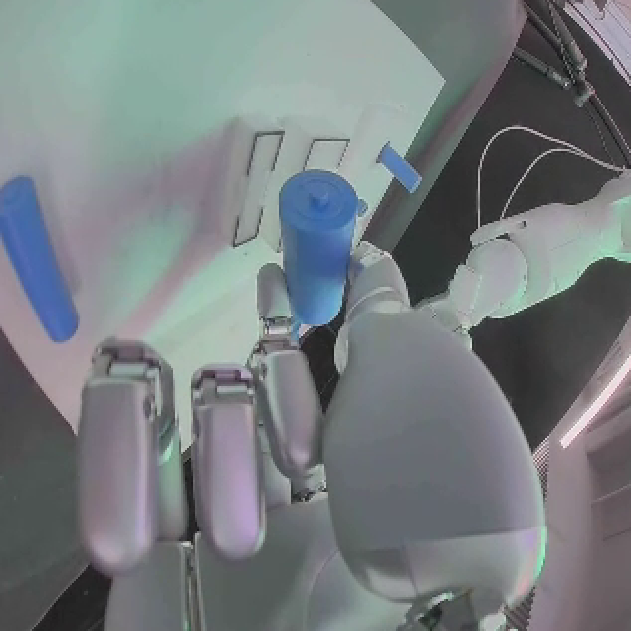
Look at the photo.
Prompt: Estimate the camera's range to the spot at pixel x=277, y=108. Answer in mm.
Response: About 123 mm

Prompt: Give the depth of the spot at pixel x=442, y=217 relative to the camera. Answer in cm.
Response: About 65.6 cm

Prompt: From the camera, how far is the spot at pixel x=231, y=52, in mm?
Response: About 85 mm

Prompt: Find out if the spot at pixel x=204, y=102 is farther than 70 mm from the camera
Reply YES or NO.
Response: YES

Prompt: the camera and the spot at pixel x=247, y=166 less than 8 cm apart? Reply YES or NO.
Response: NO

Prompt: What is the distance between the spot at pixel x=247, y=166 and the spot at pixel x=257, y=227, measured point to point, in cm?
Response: About 4.0 cm

